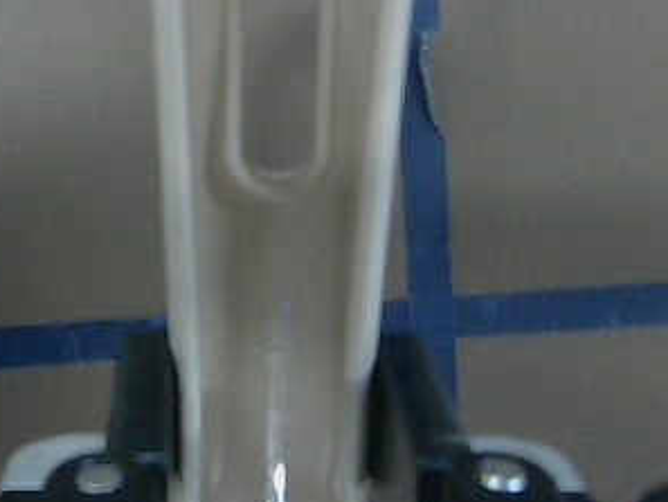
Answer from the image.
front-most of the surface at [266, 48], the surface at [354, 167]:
surface at [354, 167]
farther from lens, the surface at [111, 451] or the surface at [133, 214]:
surface at [133, 214]
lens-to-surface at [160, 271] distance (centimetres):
23
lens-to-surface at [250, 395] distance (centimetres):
17
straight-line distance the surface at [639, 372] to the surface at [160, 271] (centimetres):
11
